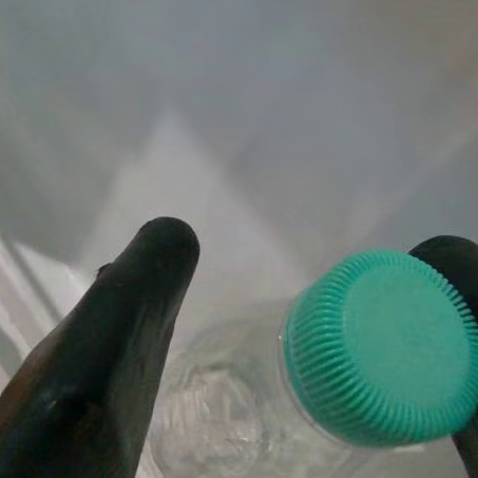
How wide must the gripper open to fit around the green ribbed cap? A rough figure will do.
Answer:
0.03 metres.
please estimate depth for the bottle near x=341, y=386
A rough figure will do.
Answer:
0.07 metres.
